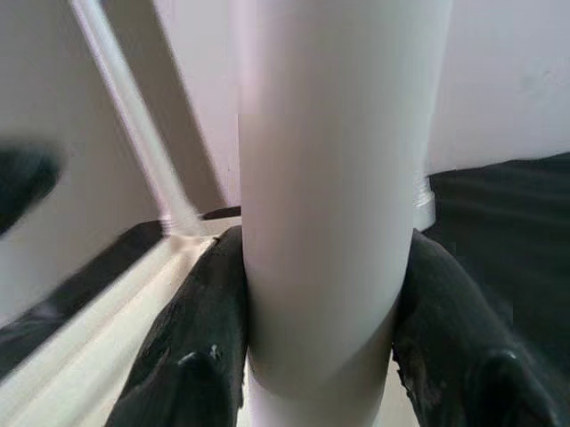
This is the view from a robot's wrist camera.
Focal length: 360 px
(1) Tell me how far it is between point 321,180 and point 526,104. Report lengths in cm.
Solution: 54.5 cm
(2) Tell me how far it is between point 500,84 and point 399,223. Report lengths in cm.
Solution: 52.6 cm
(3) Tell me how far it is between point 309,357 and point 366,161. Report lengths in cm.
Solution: 3.8 cm
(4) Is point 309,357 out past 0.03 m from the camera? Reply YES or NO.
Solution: YES
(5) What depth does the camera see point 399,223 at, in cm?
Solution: 6.4 cm
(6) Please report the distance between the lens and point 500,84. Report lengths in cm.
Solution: 48.2 cm
